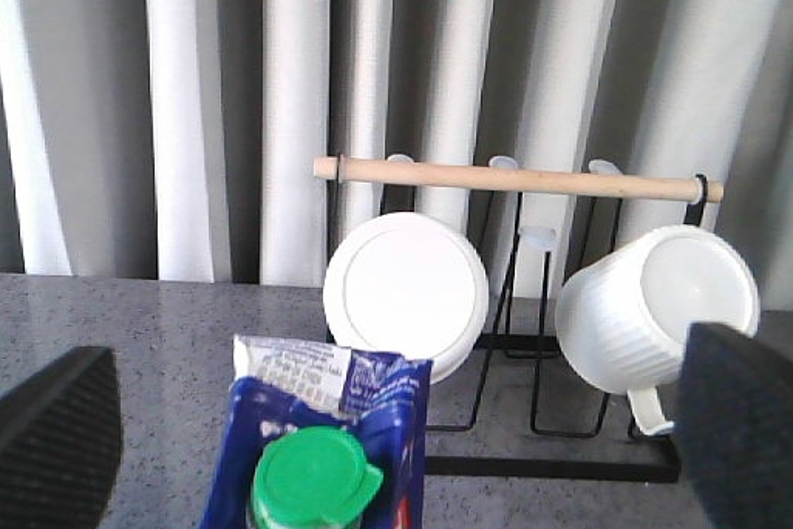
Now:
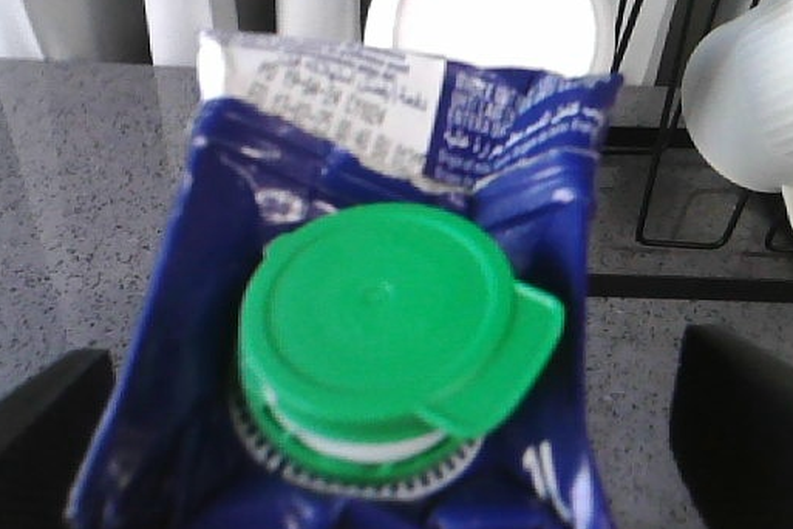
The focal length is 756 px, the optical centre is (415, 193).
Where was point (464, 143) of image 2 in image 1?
[359, 392]
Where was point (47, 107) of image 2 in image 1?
[74, 317]
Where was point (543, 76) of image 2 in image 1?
[398, 357]
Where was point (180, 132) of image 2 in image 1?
[179, 337]
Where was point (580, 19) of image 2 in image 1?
[465, 281]
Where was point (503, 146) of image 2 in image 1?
[378, 393]
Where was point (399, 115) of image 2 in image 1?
[328, 379]
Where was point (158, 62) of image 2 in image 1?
[163, 278]
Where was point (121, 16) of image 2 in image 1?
[137, 241]
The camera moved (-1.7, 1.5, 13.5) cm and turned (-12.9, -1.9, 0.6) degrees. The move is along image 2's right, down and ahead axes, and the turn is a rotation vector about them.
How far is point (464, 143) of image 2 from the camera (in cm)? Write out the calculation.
Match in image 1: (359, 392)
Lens distortion: small
With the camera's turn undone = (359, 392) rotated by (12.9, 1.9, -0.6) degrees = (387, 218)
Shift in x = 387 - 464 = -77 px
Pixels from centre = 387 - 415 = -28 px
Depth = (focal length * move right - pixels from centre * move ahead) / shift = (756 * (-1.7) - (-28) * 13.5) / (-77) = (-1285.2 - (-378)) / (-77) = -907.2 / (-77) = 11.8 cm
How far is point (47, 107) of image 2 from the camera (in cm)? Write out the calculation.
Match in image 1: (74, 317)
Lens distortion: small
With the camera's turn undone = (74, 317) rotated by (12.9, 1.9, -0.6) degrees = (108, 148)
Shift in x = 108 - 47 = 61 px
Pixels from centre = 108 - 415 = -307 px
Depth = (focal length * move right - pixels from centre * move ahead) / shift = (756 * (-1.7) - (-307) * 13.5) / 61 = (-1285.2 - (-4144.5)) / 61 = 2859.3 / 61 = 46.9 cm
